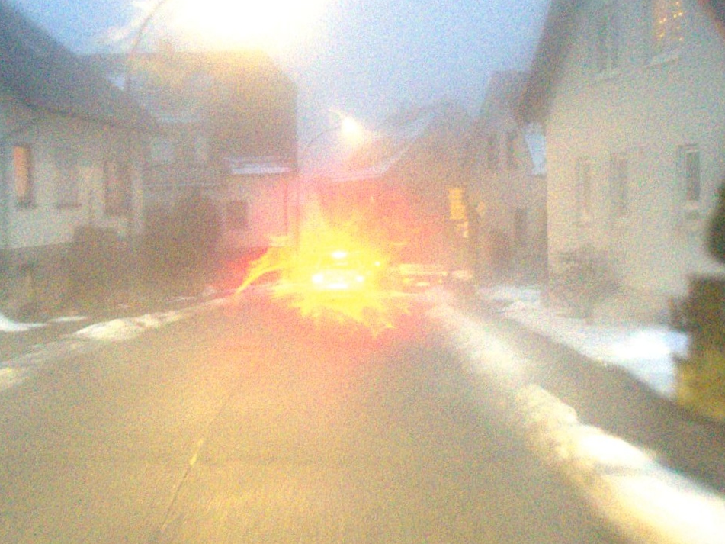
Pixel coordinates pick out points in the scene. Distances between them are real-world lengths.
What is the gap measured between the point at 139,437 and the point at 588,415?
3985mm

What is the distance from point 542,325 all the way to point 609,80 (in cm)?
569

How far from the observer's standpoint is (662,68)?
23.1m

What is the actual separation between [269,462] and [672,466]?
9.41ft

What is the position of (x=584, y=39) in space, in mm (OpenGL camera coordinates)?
(4779, 4788, -27023)

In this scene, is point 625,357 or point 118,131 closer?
point 625,357

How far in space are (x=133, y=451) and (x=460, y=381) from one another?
20.2 ft

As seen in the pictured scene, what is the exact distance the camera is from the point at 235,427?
1077 centimetres

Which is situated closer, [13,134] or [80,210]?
[13,134]

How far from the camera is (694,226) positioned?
21.6 meters

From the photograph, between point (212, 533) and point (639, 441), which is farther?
point (639, 441)

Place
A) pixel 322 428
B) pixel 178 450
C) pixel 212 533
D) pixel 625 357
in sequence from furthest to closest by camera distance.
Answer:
pixel 625 357, pixel 322 428, pixel 178 450, pixel 212 533

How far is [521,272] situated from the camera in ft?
125

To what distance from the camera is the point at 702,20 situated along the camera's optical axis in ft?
69.5

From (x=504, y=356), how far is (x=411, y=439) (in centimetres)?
609

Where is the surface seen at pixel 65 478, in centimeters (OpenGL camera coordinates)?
(-201, -134, -825)

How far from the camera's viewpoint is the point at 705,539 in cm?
667

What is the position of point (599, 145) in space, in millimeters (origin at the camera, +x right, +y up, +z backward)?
(4979, 2537, -26397)

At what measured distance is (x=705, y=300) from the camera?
11.2 metres

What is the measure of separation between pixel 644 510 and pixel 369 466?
2441 millimetres

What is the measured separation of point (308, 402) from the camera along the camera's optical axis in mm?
12704

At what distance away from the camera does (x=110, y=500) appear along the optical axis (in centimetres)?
756

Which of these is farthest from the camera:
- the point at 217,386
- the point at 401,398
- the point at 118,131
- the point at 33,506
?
the point at 118,131
